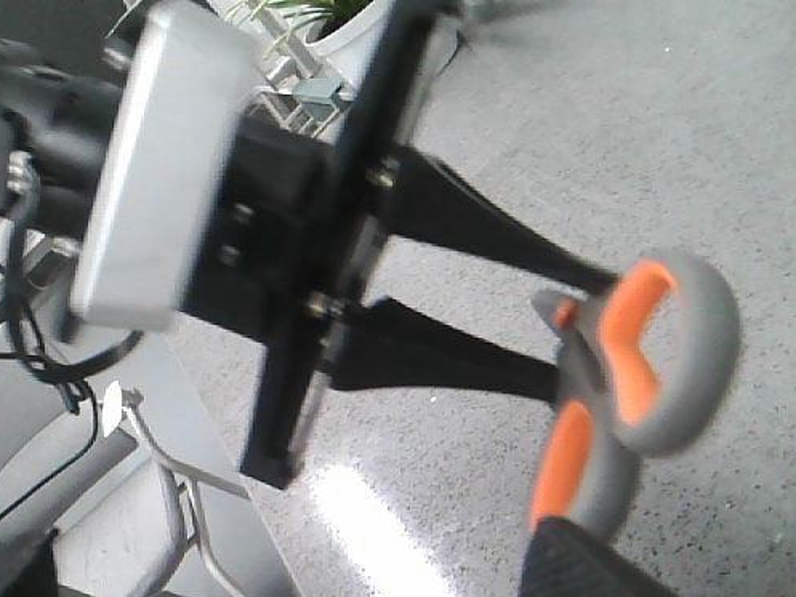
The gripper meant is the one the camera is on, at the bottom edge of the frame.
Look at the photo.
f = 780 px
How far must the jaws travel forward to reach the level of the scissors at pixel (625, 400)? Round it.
Approx. 5 cm.
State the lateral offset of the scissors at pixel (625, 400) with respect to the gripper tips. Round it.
It comes to 7 cm to the right.
